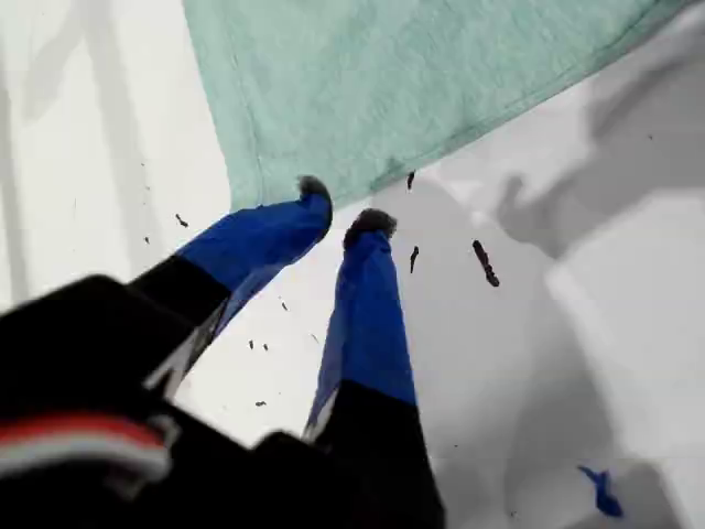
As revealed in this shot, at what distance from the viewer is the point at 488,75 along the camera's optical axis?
0.146 metres

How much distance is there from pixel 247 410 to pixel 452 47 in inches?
6.22

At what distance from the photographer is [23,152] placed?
0.297 metres

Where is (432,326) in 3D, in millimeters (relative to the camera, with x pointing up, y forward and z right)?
(-19, 168, 26)

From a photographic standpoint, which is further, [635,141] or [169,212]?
[169,212]

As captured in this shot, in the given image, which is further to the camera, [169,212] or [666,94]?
[169,212]

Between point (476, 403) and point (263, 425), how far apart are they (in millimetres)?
95

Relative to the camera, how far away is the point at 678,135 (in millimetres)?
123

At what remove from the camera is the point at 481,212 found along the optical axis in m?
0.153

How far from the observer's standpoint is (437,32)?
152 mm

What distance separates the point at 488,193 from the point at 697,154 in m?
0.049

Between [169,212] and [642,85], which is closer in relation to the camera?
[642,85]

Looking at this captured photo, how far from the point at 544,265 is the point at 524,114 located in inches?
1.58

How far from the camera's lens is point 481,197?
5.99 inches

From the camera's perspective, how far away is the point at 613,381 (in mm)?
140

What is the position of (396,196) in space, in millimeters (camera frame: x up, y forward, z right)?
(21, 168, 15)

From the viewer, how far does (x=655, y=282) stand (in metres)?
0.131

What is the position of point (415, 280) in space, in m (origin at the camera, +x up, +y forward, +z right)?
(-0.005, 0.169, 0.021)

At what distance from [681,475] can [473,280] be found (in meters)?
0.070

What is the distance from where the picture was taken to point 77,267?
0.932 feet

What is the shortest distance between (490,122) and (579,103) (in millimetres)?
23
